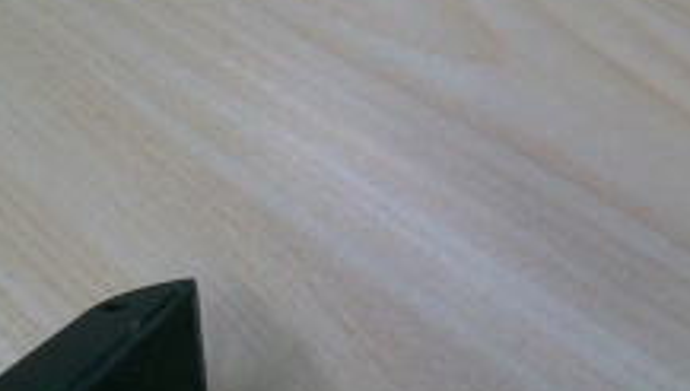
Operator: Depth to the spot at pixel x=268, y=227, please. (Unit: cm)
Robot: 11.4 cm.
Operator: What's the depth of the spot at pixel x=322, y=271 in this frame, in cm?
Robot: 10.8 cm.
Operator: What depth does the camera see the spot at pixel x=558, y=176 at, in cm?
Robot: 11.2 cm.
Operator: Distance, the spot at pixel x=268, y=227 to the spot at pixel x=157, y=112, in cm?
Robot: 3.2 cm.
